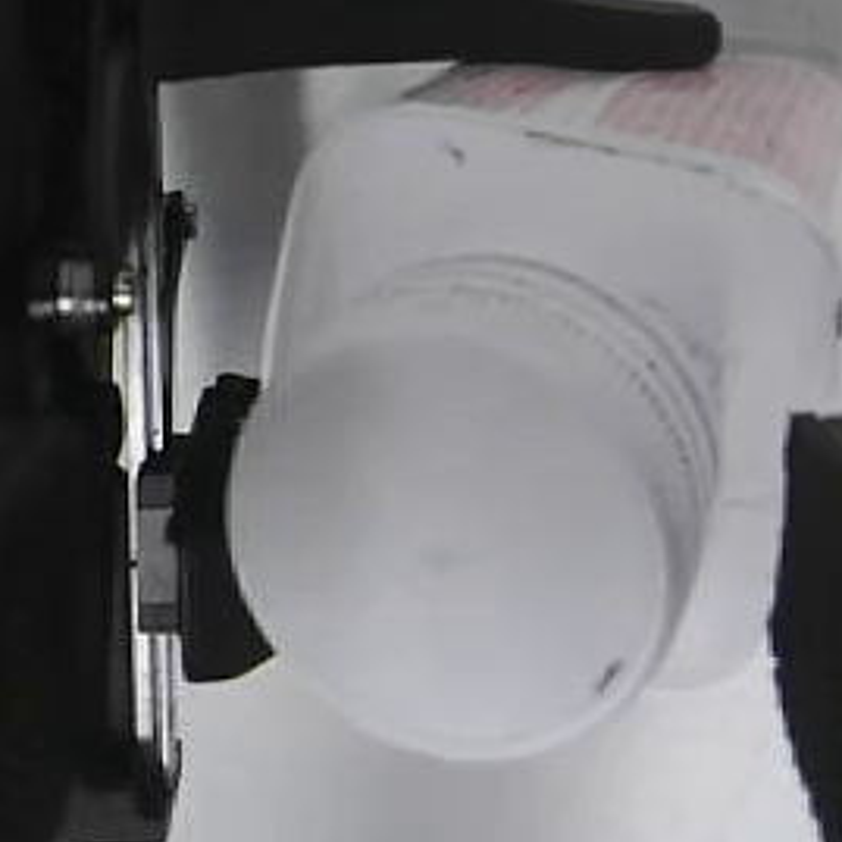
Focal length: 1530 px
the cap at (461, 539) span across: 3.6 centimetres
distance from camera to the cap at (461, 539): 12.3 centimetres
